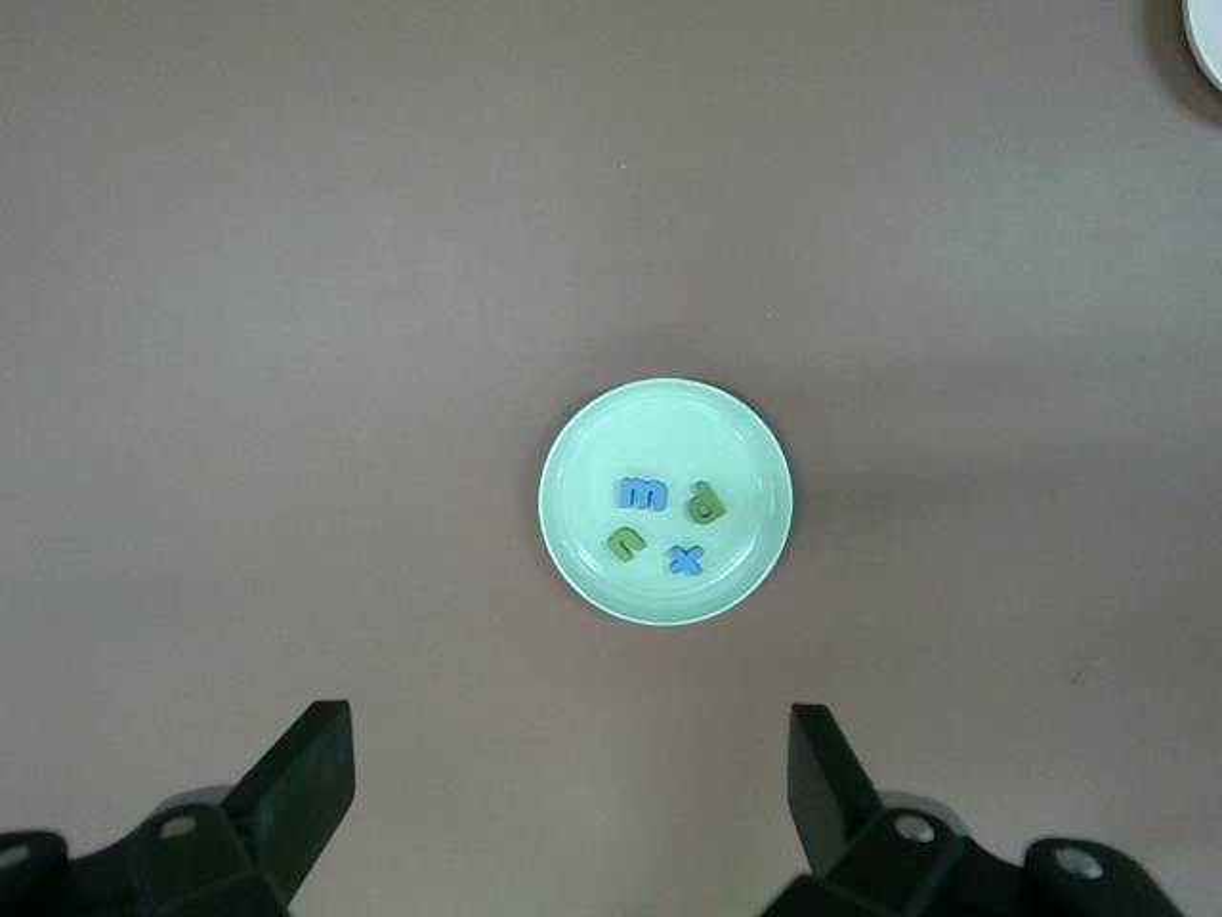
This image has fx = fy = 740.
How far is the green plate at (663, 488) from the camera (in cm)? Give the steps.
Physical size ≈ 20.0 cm
Edge pixels: (539, 502), (791, 502)
Apparent size = 791 − 539 = 252 px
Distance = focal length × physical size / apparent size = 740 × 20.0 / 252 = 58.7 cm
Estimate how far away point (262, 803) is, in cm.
11.5
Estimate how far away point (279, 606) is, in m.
0.632
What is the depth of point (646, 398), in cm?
58.9
